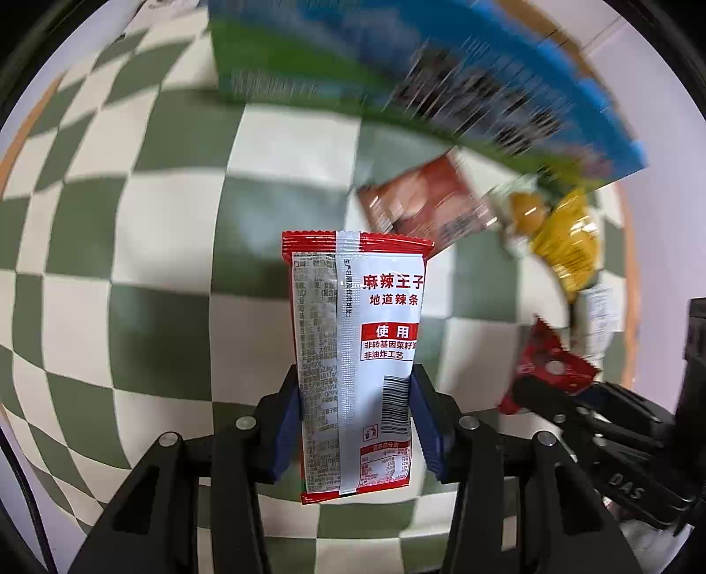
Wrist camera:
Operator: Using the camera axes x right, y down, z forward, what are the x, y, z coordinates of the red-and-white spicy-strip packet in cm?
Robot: -0.1, 2.2, 10.5
